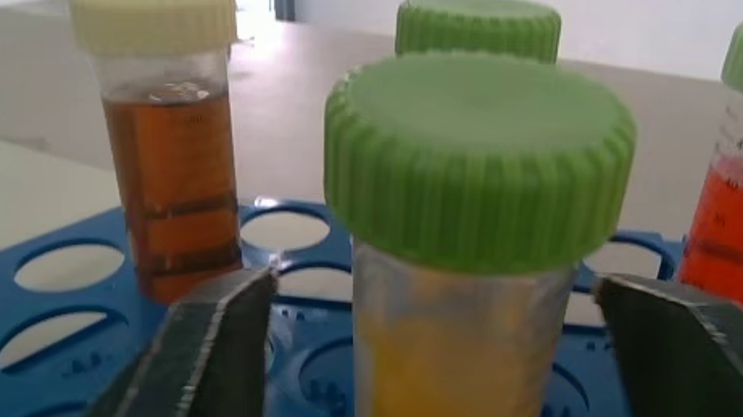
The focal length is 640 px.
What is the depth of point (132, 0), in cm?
13.6
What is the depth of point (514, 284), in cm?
7.4
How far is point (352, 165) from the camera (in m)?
0.07
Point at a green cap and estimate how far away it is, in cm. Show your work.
Pixel: (473, 161)
Edges: (324, 163), (630, 163)
Apparent span = 630 − 324 = 306 px
Real span ≈ 3.5 cm
Distance from the camera = focal length × real span / apparent span = 640 × 3.5 / 306 = 7.3 cm
